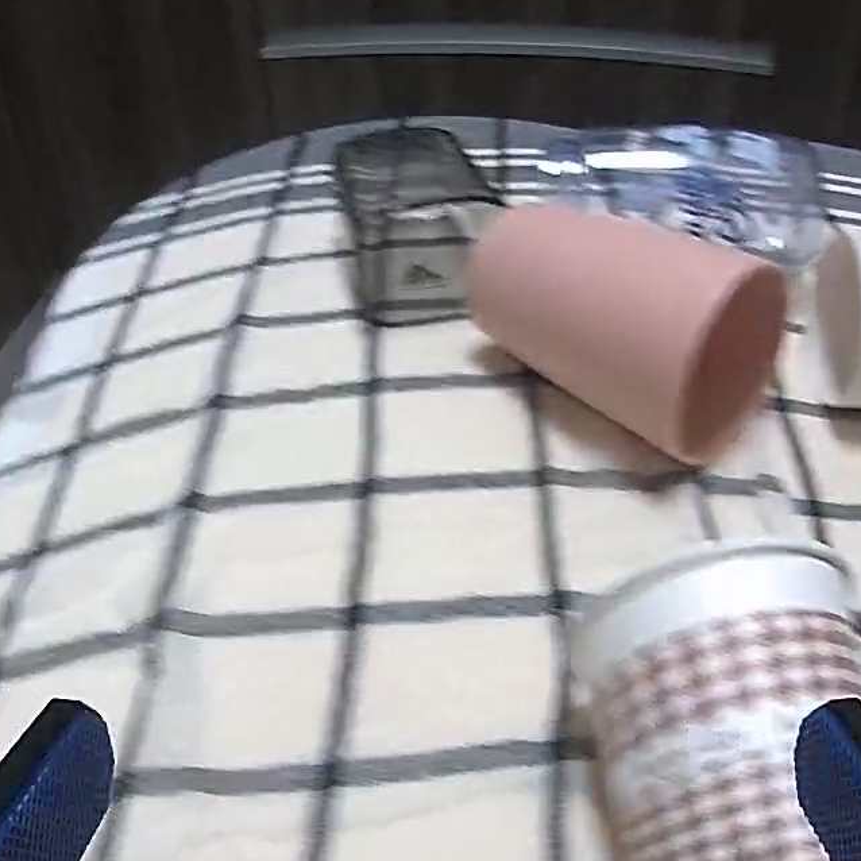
Suppose a depth sensor read the pink cup at x=653, y=325 as exactly as far away as the patterned paper cup at x=706, y=660, and the reading for the patterned paper cup at x=706, y=660 was accurate. Was the reading for the pink cup at x=653, y=325 too high or too low? too low
If this photo were placed immediately to the left of another photo, would the pink cup at x=653, y=325 be closer to the join than to this photo's outer edge? yes
Suppose a cable pulls the pink cup at x=653, y=325 and the patterned paper cup at x=706, y=660 toward the lens at the same speed. Does the patterned paper cup at x=706, y=660 arrive first? yes
